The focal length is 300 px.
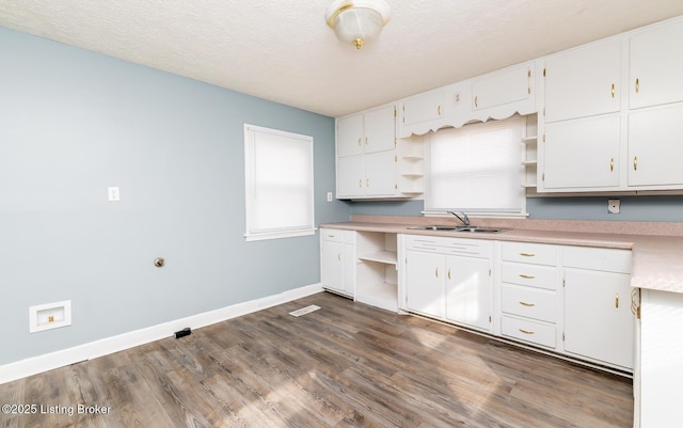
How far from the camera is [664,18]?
78.4 inches

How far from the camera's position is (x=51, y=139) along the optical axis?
2.21 metres

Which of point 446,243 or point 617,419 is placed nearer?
point 617,419

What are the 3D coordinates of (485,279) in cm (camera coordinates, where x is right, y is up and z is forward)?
(125, -57, 258)

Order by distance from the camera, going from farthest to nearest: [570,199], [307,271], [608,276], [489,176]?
[307,271]
[489,176]
[570,199]
[608,276]

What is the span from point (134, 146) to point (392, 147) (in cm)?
263

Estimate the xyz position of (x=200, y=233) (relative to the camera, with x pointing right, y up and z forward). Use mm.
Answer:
(-1415, -192, 2963)

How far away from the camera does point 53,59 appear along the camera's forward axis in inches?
86.6

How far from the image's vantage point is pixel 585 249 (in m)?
2.11

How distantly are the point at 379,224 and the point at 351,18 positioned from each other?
255 cm

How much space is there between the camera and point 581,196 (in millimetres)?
2555

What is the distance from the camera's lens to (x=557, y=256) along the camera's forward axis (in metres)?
2.21

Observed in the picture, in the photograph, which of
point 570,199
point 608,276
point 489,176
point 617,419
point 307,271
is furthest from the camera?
point 307,271

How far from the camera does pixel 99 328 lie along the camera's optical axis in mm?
2400

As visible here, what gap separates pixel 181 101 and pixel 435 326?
3259 mm

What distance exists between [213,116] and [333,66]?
134 cm

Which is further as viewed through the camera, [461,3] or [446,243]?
[446,243]

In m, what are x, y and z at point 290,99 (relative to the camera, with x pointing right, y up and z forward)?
(-0.60, 1.34, 3.48)

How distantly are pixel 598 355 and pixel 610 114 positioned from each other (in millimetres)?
1751

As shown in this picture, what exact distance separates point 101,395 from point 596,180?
3.81m

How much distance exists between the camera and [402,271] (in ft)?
10.5

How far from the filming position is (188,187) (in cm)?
288

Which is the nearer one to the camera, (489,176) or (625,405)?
(625,405)
